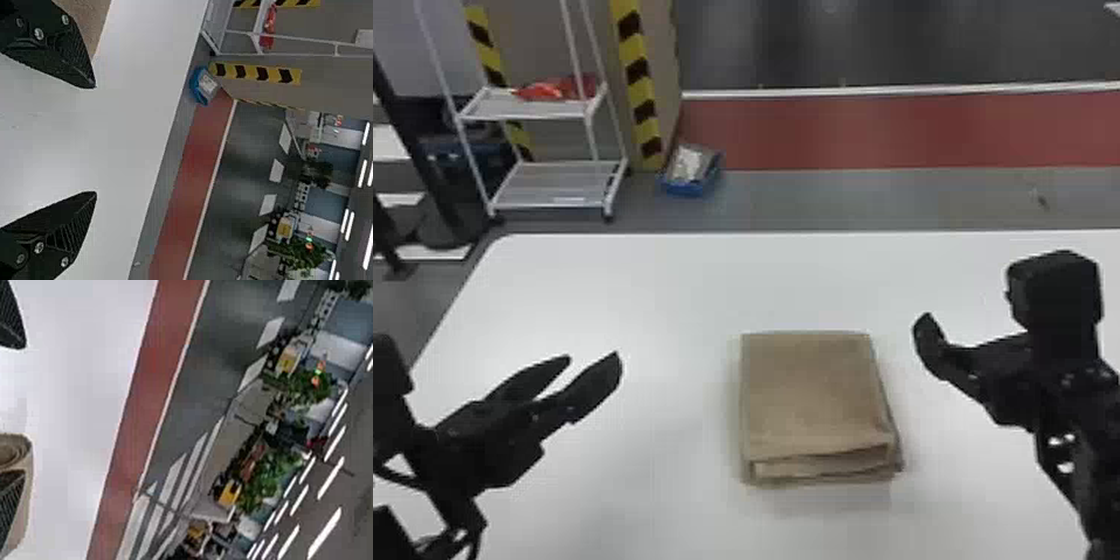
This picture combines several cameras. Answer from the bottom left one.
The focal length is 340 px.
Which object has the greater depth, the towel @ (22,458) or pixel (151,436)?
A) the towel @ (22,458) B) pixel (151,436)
B
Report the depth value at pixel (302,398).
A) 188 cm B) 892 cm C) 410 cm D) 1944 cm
B
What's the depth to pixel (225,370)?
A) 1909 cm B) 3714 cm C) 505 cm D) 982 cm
C
